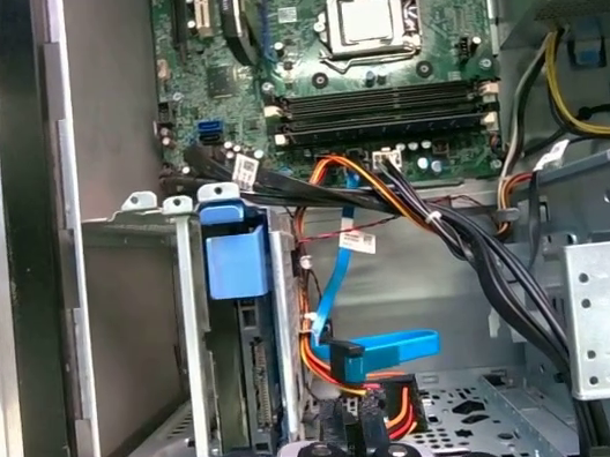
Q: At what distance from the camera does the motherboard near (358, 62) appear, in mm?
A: 328 millimeters.
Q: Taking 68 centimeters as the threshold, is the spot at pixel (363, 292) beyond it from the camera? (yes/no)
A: No.
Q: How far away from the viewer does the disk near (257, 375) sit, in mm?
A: 194 millimeters.
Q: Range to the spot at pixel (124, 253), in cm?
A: 27.5 centimeters.
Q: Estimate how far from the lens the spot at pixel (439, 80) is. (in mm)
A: 324 millimeters.
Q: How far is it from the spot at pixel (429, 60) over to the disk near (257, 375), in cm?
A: 24.9 centimeters.
